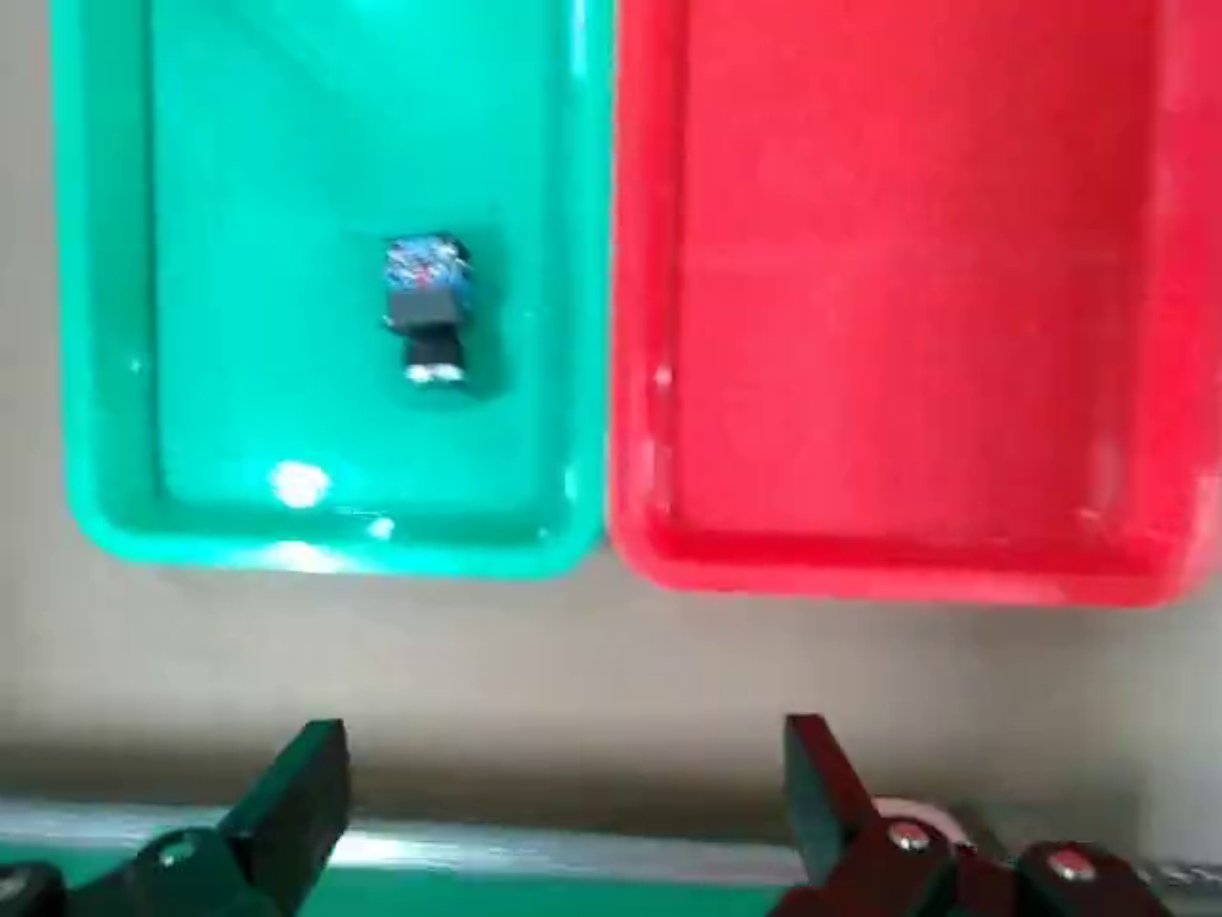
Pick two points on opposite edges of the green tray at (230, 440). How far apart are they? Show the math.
Real size ≈ 26.7 cm
Edges: (60, 289), (608, 289)
Size in pixels = 608 − 60 = 548 px
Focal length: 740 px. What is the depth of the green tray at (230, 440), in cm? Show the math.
Distance = focal length × real size ÷ size in pixels = 740 × 26.7 ÷ 548 = 36.1 cm
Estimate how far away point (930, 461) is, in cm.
34.6
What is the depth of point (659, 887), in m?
0.303
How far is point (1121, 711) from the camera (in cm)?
34.8
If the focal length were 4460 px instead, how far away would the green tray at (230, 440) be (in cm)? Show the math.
Distance = focal length × real size ÷ size in pixels = 4460 × 26.7 ÷ 548 = 217.3 cm
